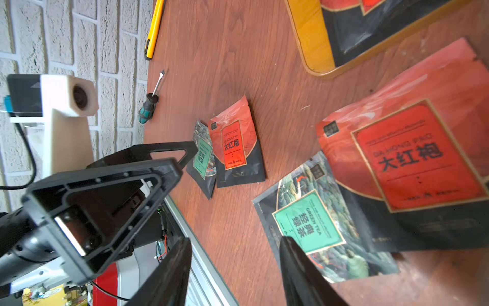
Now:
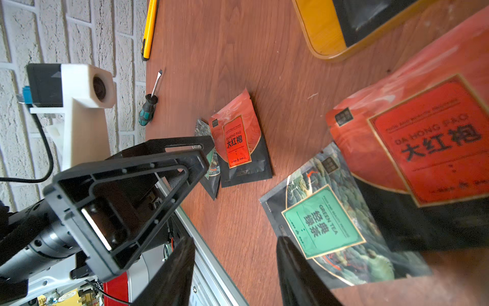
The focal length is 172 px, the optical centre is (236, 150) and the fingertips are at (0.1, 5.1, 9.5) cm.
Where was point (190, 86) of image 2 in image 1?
[191, 88]
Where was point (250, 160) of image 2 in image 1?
[245, 163]
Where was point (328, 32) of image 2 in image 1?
[321, 52]
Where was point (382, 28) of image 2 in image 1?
[366, 54]
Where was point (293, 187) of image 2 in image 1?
[284, 190]
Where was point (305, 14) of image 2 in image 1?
[301, 34]
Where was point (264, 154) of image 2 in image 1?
[259, 158]
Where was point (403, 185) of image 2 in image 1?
[379, 193]
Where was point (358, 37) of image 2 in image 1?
[346, 59]
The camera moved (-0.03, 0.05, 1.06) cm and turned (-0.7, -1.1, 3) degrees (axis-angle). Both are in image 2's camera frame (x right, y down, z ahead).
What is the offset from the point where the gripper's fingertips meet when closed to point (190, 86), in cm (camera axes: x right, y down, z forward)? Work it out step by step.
Match in image 1: (191, 88)
Lens distortion: small
Corrected for the turn = (191, 88) rotated by (0.7, 1.1, -3) degrees = (191, 88)
Disparity in y = 88 − 86 = 2 px, too small to triangulate
Estimated depth ≈ 28.1 cm
Right of the camera ≈ -7.5 cm
Down from the camera ≈ -9.7 cm
Offset = (right, down, depth) − fingertips = (-7.5, -9.7, 28.1) − (0.1, 5.1, 9.5) = (-7.6, -14.8, 18.6) cm
If I closed now, would that point be between the fingertips? no
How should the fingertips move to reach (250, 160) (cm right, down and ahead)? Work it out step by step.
Match in image 1: (245, 163)
Lens distortion: small
Corrected for the turn = (245, 163) rotated by (0.7, 1.1, -3) degrees = (249, 160)
Disparity in x = 249 − 250 = -1 px, too small to triangulate
Estimated depth ≈ 18.5 cm
Right of the camera = (x − centre x) × depth ÷ focal length = (250 − 236) × 18.5 ÷ 172 = 1.5 cm
Down from the camera = (y − centre y) × depth ÷ focal length = (160 − 150) × 18.5 ÷ 172 = 1.1 cm
Offset = (right, down, depth) − fingertips = (1.5, 1.1, 18.5) − (0.1, 5.1, 9.5) = (1.4, -4.0, 9.0) cm
If I closed now, would that point be between the fingertips? no
